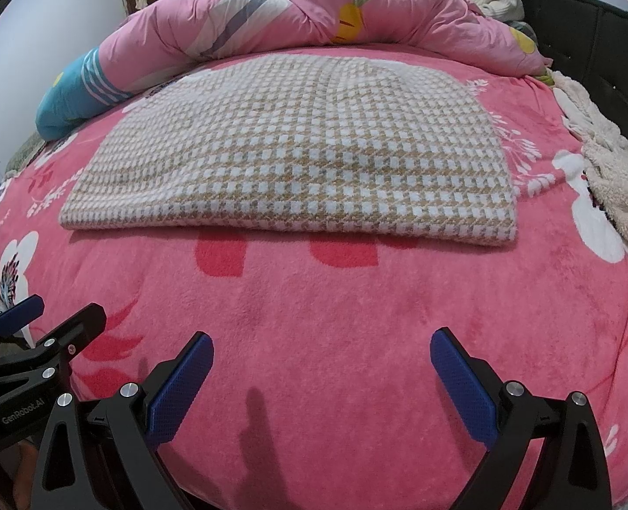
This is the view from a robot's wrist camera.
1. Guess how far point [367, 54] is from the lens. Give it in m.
Approx. 0.468 m
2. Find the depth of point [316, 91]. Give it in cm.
Approx. 22.5 cm
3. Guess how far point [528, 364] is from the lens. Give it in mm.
Approx. 120 mm
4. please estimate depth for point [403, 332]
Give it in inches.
Approx. 5.7 in
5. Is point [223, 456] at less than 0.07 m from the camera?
No
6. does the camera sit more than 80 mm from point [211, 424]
Yes
